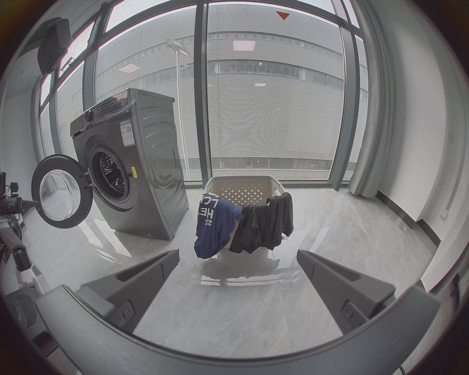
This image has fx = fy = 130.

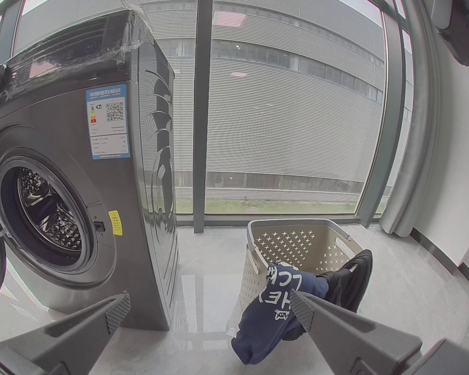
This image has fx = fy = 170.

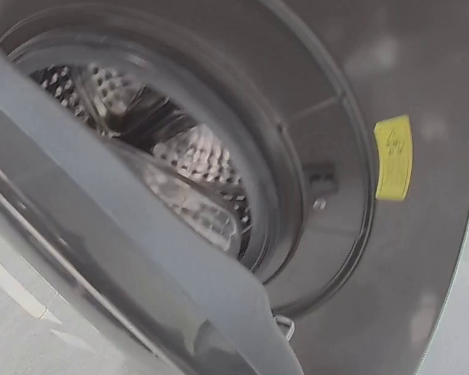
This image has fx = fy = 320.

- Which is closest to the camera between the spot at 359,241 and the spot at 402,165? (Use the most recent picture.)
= spot at 402,165
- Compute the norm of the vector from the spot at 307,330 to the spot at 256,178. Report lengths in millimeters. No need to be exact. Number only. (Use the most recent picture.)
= 202
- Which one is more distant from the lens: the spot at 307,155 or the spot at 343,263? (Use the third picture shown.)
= spot at 343,263
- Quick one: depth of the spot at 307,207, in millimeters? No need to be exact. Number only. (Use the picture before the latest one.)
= 1362
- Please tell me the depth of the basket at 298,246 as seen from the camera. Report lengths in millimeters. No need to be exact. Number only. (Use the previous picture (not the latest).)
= 671
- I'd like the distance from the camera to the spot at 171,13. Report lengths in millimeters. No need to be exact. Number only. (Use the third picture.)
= 167
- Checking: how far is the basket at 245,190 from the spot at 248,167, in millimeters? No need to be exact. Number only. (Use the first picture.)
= 604
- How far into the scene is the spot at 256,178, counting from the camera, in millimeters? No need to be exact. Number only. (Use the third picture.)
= 229
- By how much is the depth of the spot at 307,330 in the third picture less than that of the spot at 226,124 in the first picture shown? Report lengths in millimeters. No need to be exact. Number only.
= 793
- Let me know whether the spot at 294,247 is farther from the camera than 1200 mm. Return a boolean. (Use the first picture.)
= False
